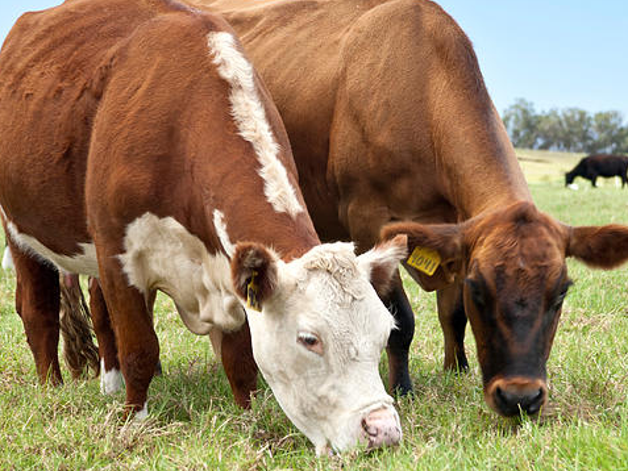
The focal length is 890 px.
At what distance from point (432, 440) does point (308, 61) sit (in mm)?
3362

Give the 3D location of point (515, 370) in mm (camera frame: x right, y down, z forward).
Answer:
(963, 645, 4164)

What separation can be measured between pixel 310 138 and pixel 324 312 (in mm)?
2589

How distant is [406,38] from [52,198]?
2.42 m

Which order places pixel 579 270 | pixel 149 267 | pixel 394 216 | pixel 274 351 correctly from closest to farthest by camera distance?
1. pixel 274 351
2. pixel 149 267
3. pixel 394 216
4. pixel 579 270

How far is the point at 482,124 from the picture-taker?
5242 millimetres

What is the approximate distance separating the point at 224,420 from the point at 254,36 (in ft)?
12.1

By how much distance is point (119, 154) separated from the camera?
186 inches

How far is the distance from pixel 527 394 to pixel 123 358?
7.35 feet

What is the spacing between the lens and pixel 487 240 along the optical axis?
4.43 metres

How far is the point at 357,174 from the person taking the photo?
584 centimetres

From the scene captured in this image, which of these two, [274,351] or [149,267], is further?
[149,267]

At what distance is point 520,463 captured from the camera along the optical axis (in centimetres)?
350

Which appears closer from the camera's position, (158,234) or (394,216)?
(158,234)

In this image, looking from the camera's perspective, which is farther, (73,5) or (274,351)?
(73,5)

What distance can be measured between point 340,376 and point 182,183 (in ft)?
4.47

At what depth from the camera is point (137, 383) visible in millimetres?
4979

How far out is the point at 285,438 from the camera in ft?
13.6

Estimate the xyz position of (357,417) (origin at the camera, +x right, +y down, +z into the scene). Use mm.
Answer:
(189, 793, 3833)

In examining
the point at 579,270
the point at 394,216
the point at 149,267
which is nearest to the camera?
the point at 149,267

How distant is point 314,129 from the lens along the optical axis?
6.23 m

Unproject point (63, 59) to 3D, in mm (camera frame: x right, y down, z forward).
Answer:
(-1501, -1057, 5579)

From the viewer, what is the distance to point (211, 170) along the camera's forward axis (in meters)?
4.44
